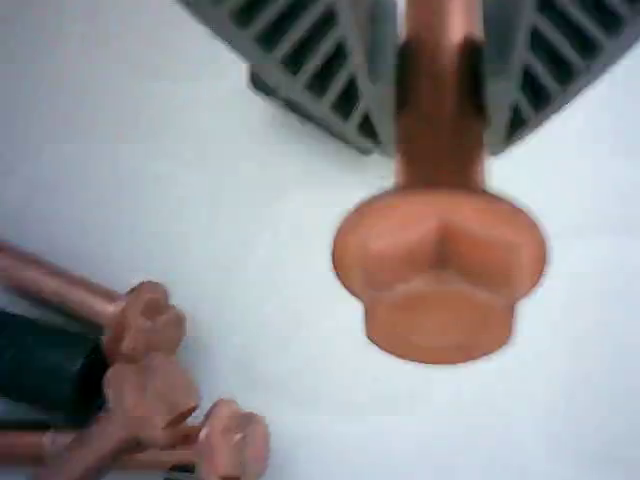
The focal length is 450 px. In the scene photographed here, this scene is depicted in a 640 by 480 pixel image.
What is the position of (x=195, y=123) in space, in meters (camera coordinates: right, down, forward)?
(-0.051, -0.049, 0.203)

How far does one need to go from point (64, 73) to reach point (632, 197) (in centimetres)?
26.7

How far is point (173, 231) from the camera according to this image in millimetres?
221

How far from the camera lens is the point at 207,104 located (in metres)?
0.200

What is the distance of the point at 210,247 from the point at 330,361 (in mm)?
91

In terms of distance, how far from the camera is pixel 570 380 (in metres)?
0.258

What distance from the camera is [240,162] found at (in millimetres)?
210

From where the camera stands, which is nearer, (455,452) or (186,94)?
(186,94)

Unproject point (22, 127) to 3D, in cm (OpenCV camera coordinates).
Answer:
(-12.7, -4.7, 20.2)

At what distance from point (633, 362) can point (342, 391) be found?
0.164 m

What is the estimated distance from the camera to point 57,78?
0.195m

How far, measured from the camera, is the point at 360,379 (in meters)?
0.255

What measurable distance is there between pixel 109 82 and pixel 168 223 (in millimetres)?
67

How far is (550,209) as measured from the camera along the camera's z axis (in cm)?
22.2

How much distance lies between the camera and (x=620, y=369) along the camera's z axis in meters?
0.256
